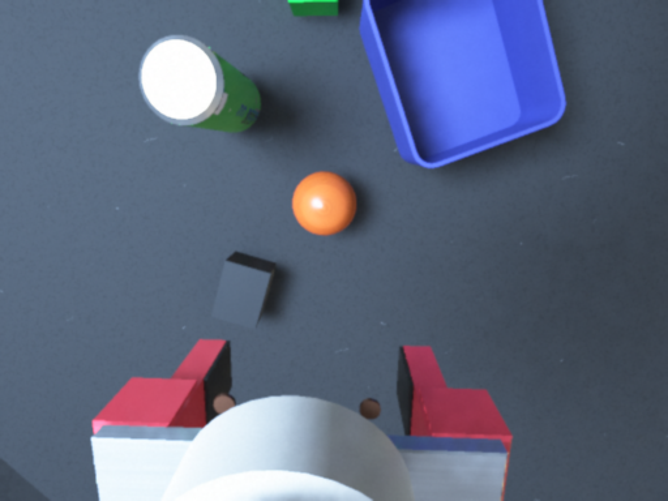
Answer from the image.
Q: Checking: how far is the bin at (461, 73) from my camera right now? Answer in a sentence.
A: From where the picture was taken, the bin at (461, 73) is about 15.0 inches away.
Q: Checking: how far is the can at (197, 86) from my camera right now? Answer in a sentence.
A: From where the picture was taken, the can at (197, 86) is about 10.4 inches away.
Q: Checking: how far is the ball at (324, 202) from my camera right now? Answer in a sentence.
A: From where the picture was taken, the ball at (324, 202) is about 14.0 inches away.
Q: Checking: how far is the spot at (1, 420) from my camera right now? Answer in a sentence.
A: From where the picture was taken, the spot at (1, 420) is about 18.7 inches away.
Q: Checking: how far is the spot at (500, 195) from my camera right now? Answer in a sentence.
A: From where the picture was taken, the spot at (500, 195) is about 16.1 inches away.
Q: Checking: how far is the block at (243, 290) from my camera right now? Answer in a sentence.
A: From where the picture was taken, the block at (243, 290) is about 15.6 inches away.
